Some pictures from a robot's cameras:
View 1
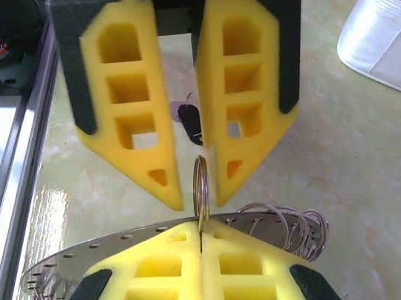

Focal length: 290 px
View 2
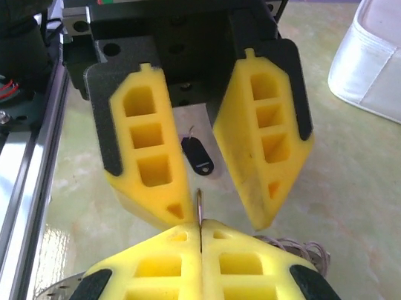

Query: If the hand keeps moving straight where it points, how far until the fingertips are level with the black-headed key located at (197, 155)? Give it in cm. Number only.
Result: 18.7
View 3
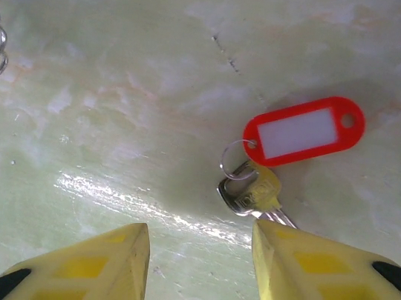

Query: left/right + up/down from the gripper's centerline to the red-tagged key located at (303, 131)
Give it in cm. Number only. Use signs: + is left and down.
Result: [-4.2, -2.0]
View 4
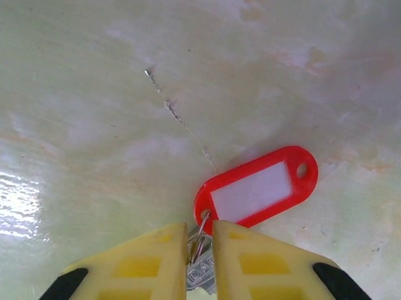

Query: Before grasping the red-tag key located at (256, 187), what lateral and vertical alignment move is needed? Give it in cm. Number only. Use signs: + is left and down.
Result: [-2.0, -0.9]
